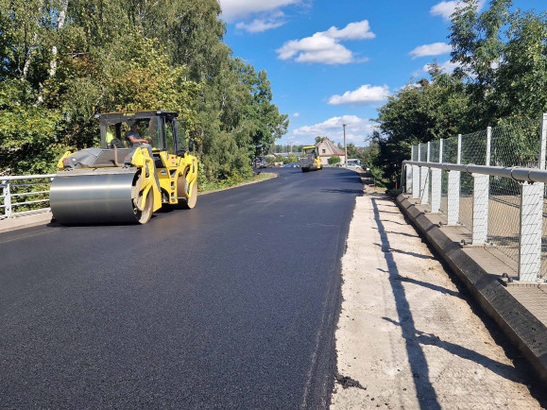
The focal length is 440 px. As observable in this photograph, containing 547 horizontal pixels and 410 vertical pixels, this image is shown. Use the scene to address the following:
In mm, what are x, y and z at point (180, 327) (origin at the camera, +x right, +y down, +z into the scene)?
(-805, 1062, 3840)

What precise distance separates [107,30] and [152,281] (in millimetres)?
17301

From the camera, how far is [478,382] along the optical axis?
2931 millimetres

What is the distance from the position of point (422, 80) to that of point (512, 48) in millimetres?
15794

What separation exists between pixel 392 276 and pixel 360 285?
649 mm

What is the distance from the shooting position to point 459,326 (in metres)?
3.90

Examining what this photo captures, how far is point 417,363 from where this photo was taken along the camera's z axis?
322 cm

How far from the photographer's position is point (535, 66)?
34.8ft

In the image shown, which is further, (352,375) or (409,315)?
(409,315)

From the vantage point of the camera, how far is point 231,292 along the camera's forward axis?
4830mm

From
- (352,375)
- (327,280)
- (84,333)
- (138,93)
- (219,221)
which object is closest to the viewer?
(352,375)

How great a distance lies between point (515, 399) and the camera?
8.88 ft

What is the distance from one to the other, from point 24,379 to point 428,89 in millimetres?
19285

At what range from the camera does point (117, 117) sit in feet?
39.0

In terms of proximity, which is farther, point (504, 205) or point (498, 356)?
point (504, 205)

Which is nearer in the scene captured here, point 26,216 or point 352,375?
point 352,375

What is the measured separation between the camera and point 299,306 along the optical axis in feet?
14.4

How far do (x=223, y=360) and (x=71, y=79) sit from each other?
686 inches

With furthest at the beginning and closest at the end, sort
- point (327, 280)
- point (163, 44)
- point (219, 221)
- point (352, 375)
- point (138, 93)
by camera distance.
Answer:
point (163, 44) → point (138, 93) → point (219, 221) → point (327, 280) → point (352, 375)

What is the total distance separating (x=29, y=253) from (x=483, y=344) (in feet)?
21.4

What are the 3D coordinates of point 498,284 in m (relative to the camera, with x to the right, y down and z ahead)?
(2.06, 0.73, 4.13)

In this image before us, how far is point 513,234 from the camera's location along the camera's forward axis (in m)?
6.82

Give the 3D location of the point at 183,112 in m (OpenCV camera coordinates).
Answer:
(-4.47, -4.58, 21.99)
